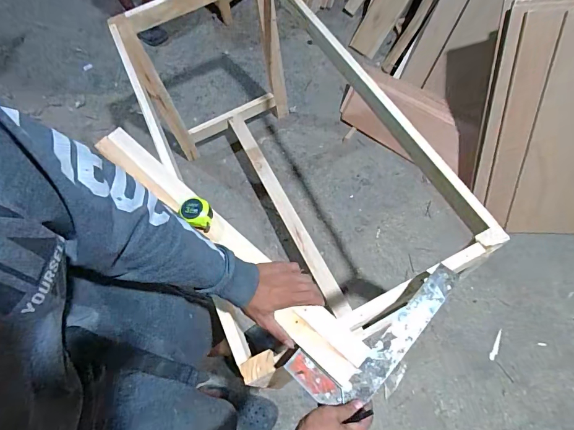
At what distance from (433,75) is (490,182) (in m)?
0.55

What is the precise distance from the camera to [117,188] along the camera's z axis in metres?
0.36

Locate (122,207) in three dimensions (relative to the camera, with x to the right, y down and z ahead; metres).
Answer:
(-0.172, -0.008, 0.362)

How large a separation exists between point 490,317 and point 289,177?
3.364 feet

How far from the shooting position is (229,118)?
1.62m

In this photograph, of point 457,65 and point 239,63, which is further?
point 239,63

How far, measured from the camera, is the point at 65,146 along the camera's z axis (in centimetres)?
31.6

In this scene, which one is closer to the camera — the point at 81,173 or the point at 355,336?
the point at 81,173

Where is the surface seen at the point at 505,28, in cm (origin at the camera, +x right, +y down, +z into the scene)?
(75.8, -64.8, 119.9)

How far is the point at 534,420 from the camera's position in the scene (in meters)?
1.17

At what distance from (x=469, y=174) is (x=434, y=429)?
1052mm

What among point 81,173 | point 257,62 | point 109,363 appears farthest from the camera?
point 257,62

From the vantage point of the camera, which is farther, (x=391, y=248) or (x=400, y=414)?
(x=391, y=248)

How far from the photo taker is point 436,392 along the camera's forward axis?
1.21 m

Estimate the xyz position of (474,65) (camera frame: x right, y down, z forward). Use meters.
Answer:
(0.776, -0.622, 1.431)

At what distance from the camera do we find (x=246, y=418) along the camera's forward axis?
1164mm

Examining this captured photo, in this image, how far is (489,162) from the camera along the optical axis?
150.5 cm

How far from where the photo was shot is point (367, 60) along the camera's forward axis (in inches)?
75.73

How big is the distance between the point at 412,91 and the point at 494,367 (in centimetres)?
124.8

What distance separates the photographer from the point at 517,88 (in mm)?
1319

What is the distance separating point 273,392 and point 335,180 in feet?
3.06

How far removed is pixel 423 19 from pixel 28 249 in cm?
182.9

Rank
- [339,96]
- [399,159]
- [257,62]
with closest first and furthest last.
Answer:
[399,159], [339,96], [257,62]
